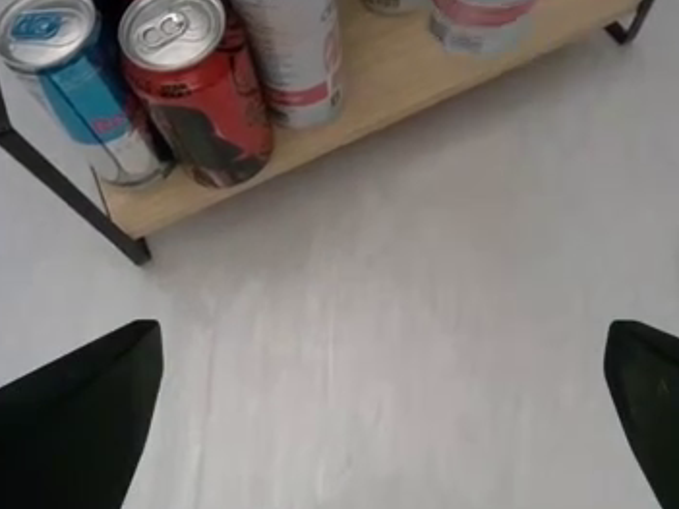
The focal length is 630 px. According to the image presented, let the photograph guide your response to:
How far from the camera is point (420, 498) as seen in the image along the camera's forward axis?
1.237ft

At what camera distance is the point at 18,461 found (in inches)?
2.59

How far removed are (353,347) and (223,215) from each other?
5.27 inches

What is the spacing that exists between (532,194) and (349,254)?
135 mm

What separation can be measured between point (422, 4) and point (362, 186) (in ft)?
0.45

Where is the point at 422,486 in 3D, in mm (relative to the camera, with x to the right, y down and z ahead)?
(49, 138, 379)

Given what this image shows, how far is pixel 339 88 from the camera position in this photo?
0.40 metres

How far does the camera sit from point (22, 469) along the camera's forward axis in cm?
6.7

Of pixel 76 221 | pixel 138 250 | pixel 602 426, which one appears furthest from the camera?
pixel 76 221

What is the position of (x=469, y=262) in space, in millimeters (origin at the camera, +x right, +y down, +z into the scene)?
(87, 5, 426)

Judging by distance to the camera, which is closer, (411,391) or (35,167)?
(35,167)

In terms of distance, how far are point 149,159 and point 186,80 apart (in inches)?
3.80

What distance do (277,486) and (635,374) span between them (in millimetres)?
321

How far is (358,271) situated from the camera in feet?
1.41

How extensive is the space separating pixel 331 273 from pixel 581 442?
18.7cm

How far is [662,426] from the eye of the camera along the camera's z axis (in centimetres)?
9.2

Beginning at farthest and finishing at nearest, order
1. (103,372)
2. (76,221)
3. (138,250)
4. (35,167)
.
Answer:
(76,221) > (138,250) > (35,167) > (103,372)

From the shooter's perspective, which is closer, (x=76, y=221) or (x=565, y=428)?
(x=565, y=428)

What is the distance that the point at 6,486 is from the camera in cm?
6.4

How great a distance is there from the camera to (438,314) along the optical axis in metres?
0.41

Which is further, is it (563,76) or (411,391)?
(563,76)

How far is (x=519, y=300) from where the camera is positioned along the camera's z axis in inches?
16.34

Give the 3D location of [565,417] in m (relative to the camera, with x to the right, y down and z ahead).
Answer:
(0.138, 0.099, 0.388)
